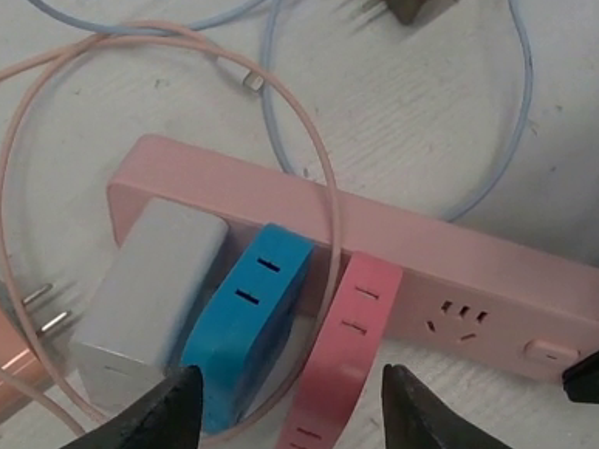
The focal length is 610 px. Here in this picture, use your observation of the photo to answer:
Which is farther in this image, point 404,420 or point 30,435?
point 30,435

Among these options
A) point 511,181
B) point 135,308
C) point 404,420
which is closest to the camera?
point 404,420

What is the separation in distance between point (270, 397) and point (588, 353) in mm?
116

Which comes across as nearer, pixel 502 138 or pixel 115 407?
pixel 115 407

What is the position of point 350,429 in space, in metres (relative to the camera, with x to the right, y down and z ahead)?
(0.021, 0.083, 0.237)

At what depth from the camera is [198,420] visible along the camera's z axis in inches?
5.46

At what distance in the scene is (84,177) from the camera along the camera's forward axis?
0.247 meters

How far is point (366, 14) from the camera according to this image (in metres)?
0.265

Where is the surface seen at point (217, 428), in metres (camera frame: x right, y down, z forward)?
(-0.025, 0.062, 0.180)

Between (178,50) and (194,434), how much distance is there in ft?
0.573

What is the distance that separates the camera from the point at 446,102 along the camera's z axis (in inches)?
10.27

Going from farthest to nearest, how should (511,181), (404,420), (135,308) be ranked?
(511,181)
(135,308)
(404,420)

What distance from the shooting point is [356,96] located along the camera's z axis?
259 millimetres

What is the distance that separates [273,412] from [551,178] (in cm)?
15.4

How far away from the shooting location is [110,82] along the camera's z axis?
9.98 inches

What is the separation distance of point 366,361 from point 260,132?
0.123 metres

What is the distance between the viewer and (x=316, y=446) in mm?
178

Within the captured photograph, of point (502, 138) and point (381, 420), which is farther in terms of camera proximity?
point (502, 138)

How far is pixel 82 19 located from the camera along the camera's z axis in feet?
0.844

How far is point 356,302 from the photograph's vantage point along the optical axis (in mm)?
172

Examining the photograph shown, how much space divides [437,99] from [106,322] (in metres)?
0.167

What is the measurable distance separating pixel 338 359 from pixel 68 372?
126mm

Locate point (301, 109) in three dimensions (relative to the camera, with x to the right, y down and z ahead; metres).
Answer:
(0.001, -0.046, 0.248)
